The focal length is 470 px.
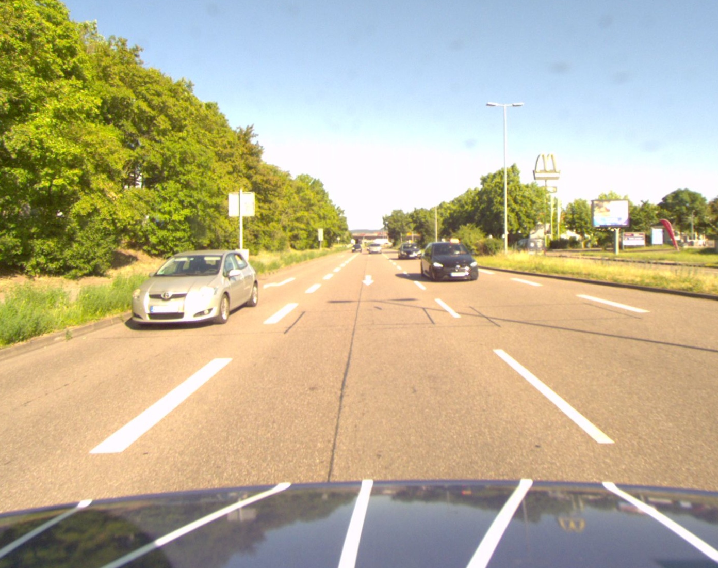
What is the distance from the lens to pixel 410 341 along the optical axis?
800 centimetres

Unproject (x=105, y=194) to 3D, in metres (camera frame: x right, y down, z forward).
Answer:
(-8.97, -3.19, 16.65)

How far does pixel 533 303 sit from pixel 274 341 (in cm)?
701

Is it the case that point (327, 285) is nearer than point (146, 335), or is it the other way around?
point (146, 335)

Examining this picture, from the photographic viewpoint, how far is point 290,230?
63.3m

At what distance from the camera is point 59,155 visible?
39.6ft

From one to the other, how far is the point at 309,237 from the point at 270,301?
64.4 metres

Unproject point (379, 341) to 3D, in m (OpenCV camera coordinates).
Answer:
(0.35, 0.95, 8.01)

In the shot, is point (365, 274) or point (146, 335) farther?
point (365, 274)

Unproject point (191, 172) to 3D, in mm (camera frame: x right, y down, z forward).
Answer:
(-9035, -6035, 25180)

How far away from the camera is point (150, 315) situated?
8885 mm

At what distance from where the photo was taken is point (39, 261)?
49.0 ft

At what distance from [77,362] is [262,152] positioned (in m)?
36.6

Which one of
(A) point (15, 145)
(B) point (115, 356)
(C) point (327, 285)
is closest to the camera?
(B) point (115, 356)

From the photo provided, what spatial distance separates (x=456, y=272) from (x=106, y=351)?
12.9 meters

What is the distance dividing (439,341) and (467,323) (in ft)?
6.00

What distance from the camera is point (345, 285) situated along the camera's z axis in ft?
60.7

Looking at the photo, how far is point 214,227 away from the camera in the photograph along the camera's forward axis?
30953 mm

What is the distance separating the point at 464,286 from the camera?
1668 cm

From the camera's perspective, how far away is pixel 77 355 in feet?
26.4

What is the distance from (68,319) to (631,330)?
34.6 feet

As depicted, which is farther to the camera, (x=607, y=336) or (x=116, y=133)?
(x=116, y=133)

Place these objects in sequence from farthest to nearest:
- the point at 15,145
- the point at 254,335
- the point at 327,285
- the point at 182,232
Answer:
the point at 182,232, the point at 327,285, the point at 15,145, the point at 254,335
